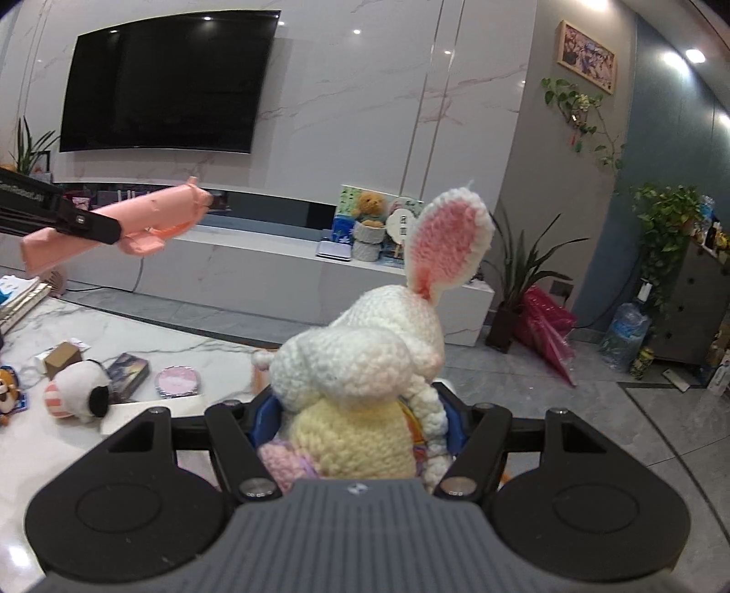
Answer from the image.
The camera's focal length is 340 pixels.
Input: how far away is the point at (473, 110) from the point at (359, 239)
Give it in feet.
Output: Approximately 2.7 ft.
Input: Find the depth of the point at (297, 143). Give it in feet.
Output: Approximately 4.6 ft.
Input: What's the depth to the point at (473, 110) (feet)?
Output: Approximately 4.3 ft.
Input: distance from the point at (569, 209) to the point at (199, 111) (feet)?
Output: Approximately 6.9 ft.
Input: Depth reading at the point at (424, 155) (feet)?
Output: Approximately 4.7 ft.
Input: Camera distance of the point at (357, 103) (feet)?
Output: Approximately 4.4 ft.
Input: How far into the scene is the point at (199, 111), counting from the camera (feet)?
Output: Approximately 4.1 ft.
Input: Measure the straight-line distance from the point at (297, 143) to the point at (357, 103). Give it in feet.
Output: Approximately 1.1 ft.
